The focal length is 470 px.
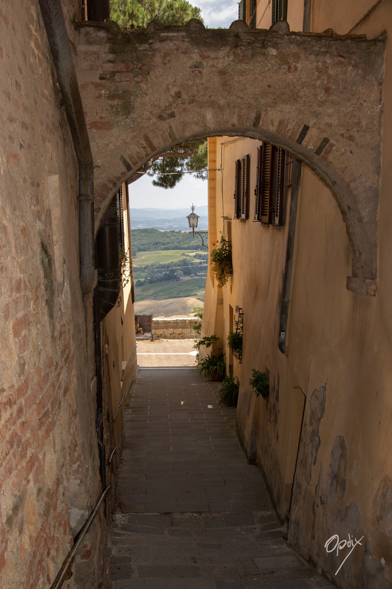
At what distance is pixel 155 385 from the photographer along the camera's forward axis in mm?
13461

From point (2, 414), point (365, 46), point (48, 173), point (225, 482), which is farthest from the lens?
point (225, 482)

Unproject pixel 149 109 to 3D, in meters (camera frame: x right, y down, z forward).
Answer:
(-0.41, -1.66, 4.20)

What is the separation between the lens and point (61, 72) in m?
3.34

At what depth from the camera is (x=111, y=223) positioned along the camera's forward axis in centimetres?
595

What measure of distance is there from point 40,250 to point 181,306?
46.3 metres

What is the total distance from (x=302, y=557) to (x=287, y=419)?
65.2 inches

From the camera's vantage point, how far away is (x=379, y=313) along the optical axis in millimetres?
3832

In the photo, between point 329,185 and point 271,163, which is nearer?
point 329,185

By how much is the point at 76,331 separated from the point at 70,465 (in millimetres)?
1035

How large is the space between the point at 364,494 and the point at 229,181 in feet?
32.0

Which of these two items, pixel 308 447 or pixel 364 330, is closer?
pixel 364 330

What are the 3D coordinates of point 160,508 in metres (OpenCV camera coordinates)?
(-0.50, 2.97, 6.52)

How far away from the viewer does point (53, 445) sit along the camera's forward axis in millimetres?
3031

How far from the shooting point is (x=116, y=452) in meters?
7.43

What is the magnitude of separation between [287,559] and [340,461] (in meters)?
1.63

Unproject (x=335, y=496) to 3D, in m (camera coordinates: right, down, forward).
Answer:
(1.35, 1.95, 4.53)

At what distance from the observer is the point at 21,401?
7.89 ft

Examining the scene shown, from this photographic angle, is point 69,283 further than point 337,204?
No

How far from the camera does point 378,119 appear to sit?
13.5ft

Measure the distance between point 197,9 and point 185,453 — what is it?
941 cm

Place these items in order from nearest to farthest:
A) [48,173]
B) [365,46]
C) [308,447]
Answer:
[48,173] < [365,46] < [308,447]

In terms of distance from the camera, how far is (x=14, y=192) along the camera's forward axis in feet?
7.75
